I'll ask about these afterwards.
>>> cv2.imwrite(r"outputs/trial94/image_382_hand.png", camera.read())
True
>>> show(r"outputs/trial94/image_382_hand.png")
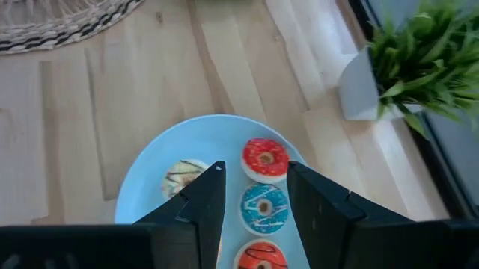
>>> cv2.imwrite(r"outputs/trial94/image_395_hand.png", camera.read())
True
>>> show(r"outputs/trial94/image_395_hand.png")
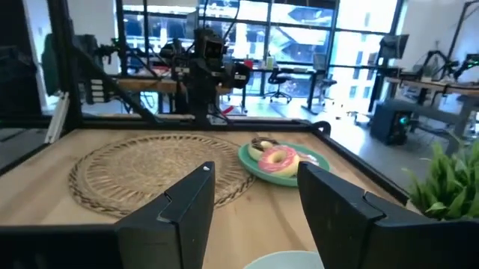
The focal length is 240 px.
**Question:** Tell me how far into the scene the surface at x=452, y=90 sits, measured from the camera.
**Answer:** 2146 mm

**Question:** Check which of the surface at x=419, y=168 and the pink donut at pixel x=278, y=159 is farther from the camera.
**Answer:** the surface at x=419, y=168

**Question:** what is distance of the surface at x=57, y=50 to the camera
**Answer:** 623 mm

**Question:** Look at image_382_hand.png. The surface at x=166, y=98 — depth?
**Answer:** 261 mm

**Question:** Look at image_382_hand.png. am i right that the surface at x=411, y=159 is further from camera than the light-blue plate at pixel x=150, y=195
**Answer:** yes

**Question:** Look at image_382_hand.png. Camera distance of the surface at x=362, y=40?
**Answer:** 346 mm

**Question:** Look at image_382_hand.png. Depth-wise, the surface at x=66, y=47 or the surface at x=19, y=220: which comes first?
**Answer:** the surface at x=19, y=220

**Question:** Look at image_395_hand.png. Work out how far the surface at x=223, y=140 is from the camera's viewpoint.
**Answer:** 685 mm

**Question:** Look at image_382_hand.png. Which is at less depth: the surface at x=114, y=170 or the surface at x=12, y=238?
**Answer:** the surface at x=12, y=238

